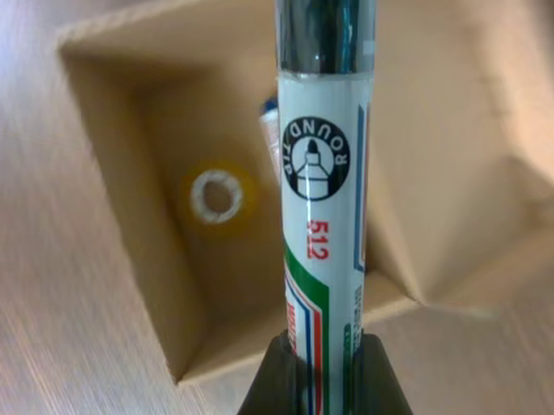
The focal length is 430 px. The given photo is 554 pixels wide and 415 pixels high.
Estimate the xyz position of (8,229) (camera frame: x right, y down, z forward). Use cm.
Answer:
(-19.6, 1.6, 33.7)

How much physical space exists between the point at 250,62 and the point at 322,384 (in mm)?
280

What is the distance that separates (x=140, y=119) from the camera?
12.62 inches

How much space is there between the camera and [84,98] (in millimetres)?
239

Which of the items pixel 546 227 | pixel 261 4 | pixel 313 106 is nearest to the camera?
pixel 313 106

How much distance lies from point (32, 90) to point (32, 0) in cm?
6.6

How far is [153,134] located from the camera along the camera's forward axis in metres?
0.325

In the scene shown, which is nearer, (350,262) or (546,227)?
(350,262)

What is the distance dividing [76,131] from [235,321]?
0.183 meters

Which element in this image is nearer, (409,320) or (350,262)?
(350,262)

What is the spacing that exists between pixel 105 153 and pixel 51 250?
134 mm

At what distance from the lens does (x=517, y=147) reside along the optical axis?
10.84 inches

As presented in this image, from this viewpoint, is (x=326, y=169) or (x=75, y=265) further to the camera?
(x=75, y=265)

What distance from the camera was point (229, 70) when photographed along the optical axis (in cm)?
32.2

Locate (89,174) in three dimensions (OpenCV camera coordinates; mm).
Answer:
(-137, -24, 331)

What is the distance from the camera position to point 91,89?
0.251 metres

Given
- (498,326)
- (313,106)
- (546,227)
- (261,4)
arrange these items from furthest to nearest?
(498,326), (546,227), (261,4), (313,106)

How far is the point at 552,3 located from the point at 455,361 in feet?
0.958

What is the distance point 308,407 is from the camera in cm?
8.3

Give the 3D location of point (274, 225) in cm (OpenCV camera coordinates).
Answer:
(-0.1, 1.4, 32.3)

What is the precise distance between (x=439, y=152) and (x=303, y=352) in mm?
196

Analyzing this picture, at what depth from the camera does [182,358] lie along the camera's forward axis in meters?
0.245

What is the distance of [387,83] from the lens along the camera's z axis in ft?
0.764
